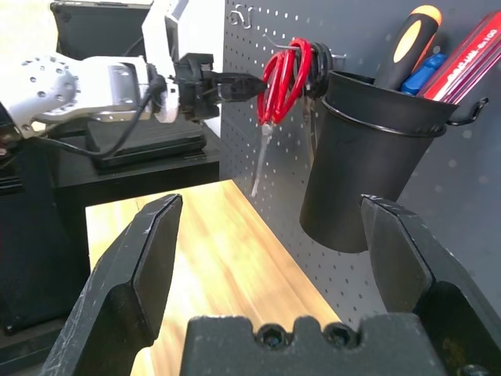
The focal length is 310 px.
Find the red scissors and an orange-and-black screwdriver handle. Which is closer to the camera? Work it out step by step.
Red scissors: pixel (274, 106), depth ≈ 31.8 cm
Orange-and-black screwdriver handle: pixel (412, 41), depth ≈ 21.4 cm
Compare the depths: 21.4 < 31.8
Closer to the camera: orange-and-black screwdriver handle
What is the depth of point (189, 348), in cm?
5.5
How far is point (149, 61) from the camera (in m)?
0.30
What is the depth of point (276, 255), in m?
0.50
